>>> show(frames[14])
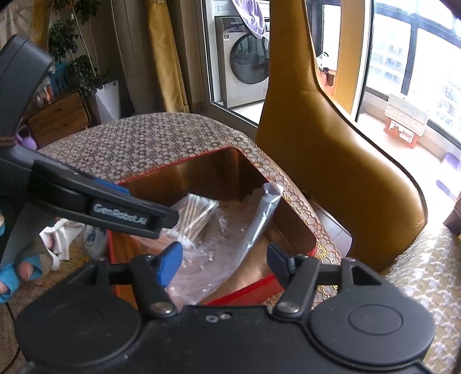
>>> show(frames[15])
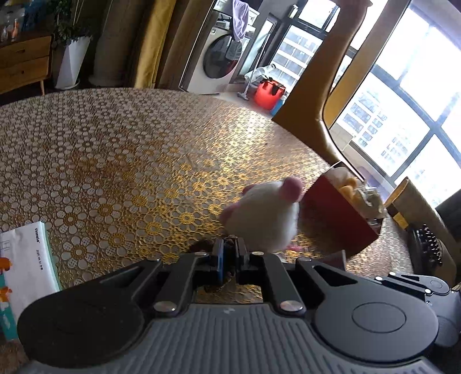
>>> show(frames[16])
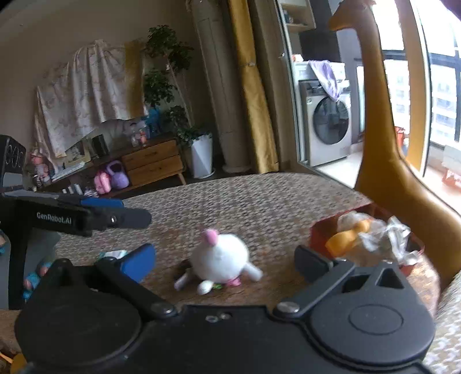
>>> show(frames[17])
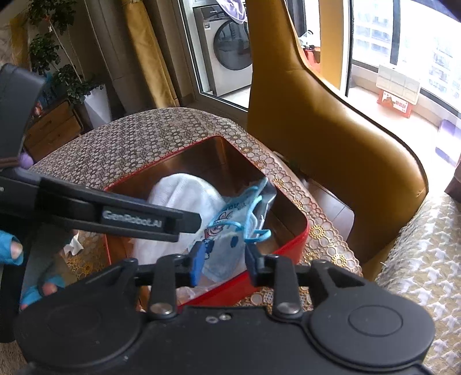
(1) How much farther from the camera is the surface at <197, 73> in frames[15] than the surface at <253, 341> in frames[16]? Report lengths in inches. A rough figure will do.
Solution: 64 inches
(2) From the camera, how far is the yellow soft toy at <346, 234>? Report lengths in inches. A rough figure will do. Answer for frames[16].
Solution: 14 inches
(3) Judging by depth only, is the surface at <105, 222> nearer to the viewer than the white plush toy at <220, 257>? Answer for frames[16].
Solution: yes
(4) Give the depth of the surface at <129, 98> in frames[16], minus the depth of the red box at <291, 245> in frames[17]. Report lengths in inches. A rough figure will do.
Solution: 61 inches
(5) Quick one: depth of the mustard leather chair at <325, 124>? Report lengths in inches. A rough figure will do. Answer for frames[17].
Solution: 19 inches
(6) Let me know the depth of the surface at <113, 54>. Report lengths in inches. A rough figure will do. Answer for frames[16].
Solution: 59 inches
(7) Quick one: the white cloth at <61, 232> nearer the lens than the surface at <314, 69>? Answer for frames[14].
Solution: yes
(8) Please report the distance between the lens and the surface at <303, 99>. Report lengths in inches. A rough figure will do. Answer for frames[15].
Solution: 33 inches
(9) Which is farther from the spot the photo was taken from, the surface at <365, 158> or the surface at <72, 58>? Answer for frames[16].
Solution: the surface at <72, 58>
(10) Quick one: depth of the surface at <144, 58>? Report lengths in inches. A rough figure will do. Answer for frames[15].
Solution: 48 inches
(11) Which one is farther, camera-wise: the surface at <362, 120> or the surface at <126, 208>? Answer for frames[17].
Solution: the surface at <362, 120>
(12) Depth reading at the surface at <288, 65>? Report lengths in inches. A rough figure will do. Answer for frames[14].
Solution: 21 inches
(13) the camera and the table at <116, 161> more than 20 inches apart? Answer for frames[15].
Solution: no
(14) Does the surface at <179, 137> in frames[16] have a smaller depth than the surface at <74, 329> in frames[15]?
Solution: no
